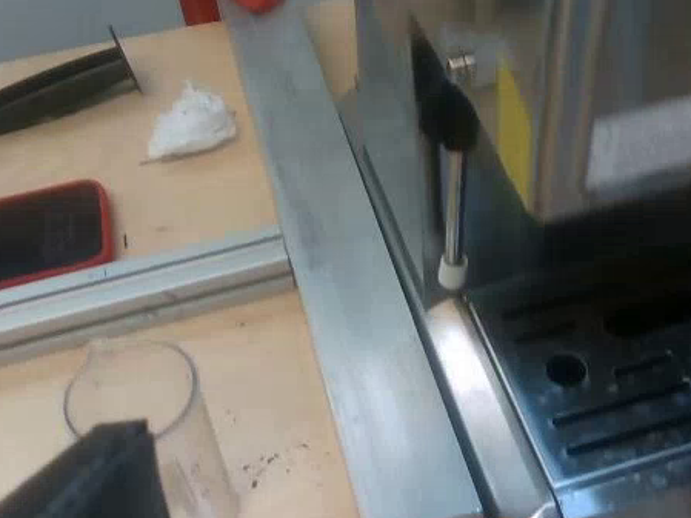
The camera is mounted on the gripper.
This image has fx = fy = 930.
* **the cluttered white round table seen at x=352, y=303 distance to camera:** no cluttered white round table visible
